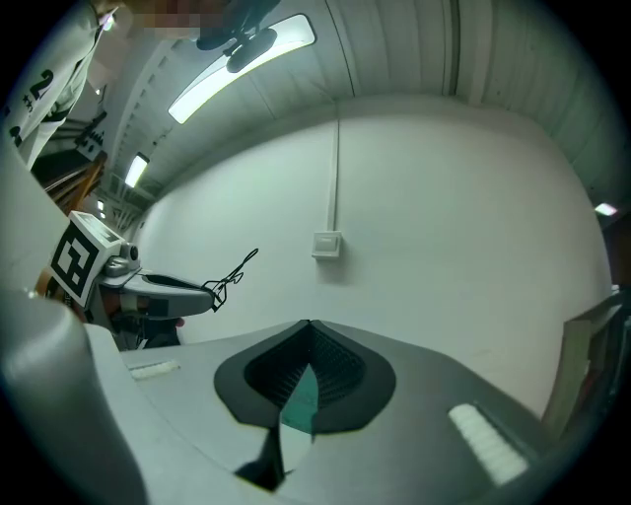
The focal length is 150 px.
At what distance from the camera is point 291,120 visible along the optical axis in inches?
36.79

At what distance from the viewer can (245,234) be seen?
2.117 ft

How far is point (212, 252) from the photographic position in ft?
2.28

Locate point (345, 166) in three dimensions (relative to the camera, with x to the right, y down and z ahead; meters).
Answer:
(0.137, -0.356, 0.584)

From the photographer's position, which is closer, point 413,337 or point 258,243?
point 413,337

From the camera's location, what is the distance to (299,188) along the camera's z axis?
0.63 m

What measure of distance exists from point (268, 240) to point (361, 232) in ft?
1.17

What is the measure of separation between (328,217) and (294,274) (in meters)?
0.23

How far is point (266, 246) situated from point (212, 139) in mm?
1647

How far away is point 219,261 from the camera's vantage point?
649mm

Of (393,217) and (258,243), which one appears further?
(258,243)

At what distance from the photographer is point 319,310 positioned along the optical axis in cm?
42.9

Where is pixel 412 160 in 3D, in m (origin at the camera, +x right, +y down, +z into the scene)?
(0.404, -0.363, 0.490)

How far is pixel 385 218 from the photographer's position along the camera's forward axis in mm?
455

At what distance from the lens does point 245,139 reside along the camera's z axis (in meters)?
1.09

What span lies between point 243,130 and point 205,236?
1176 mm

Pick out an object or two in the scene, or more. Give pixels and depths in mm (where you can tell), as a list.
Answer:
- wall switch [326, 243]: 446 mm
- eyelash curler [234, 272]

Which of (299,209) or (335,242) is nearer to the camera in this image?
(335,242)
